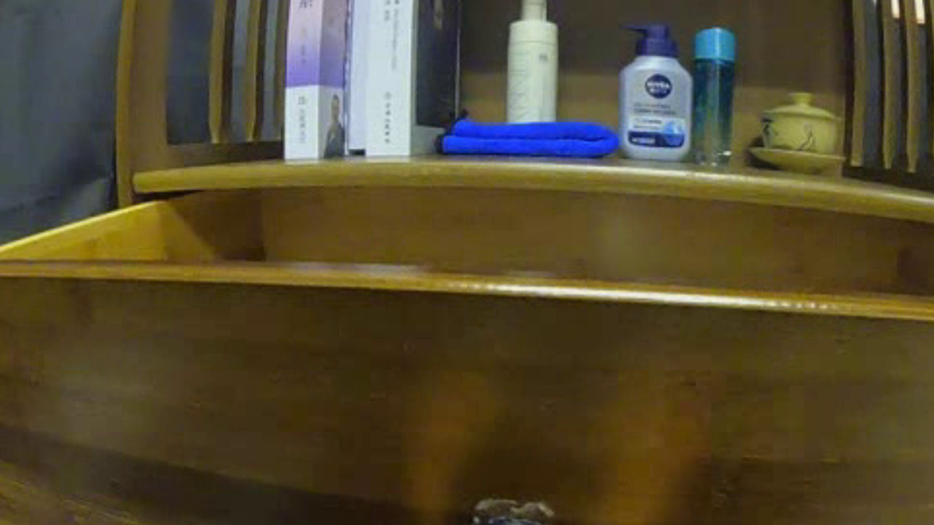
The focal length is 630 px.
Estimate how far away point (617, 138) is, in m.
0.463
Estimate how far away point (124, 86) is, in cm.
31.1
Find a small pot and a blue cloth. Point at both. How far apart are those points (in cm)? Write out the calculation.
Small pot: pixel (799, 126), depth ≈ 47.9 cm
Blue cloth: pixel (559, 136), depth ≈ 46.3 cm
Offset in the image plane ≈ 21.6 cm
Depth offset = 47.9 - 46.3 = 1.6 cm
Distance = √(offset in the image plane² + depth offset²) = √(21.6² + 1.6²) = 21.7 cm
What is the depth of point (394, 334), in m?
0.123
